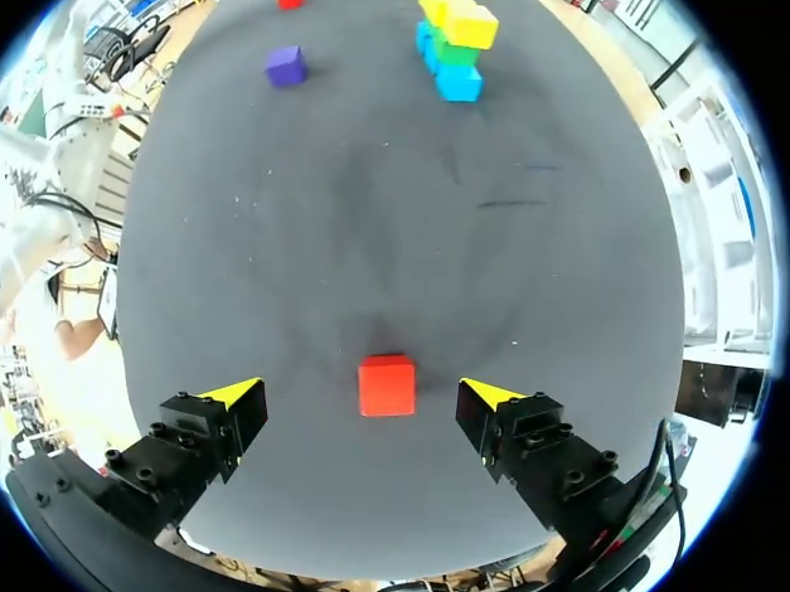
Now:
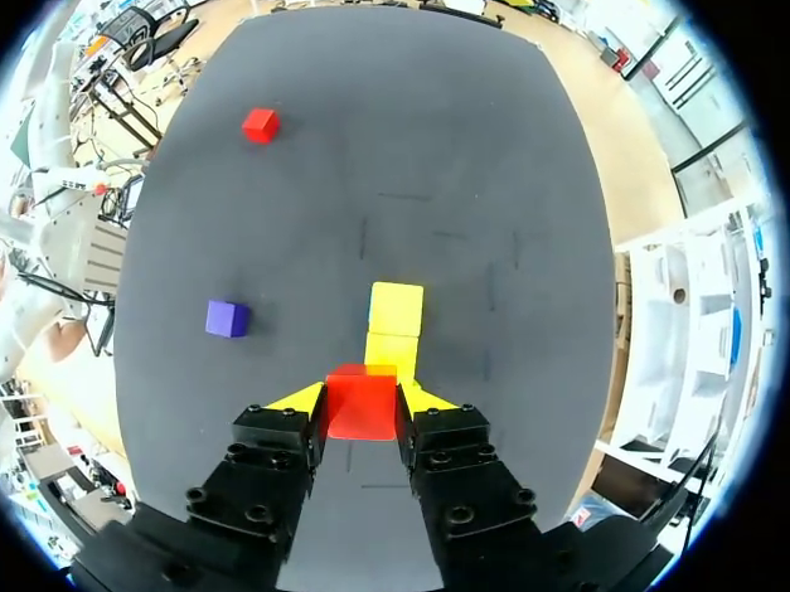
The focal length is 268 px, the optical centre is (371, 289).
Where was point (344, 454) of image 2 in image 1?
[444, 153]
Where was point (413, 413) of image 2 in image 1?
on the gripper
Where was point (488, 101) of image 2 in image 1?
out of view
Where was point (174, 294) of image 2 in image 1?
[220, 90]
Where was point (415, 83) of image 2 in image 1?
out of view
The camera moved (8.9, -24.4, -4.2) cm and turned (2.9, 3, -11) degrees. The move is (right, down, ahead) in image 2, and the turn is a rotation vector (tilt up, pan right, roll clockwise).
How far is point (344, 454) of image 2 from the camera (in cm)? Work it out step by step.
Match in image 1: (444, 153)
Lens distortion: too large to triangulate
Estimated depth ≈ 22.6 cm
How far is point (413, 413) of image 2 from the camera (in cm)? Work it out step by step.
Match in image 1: it moves with the camera, so can't triangulate
Estimated depth ≈ 7.7 cm
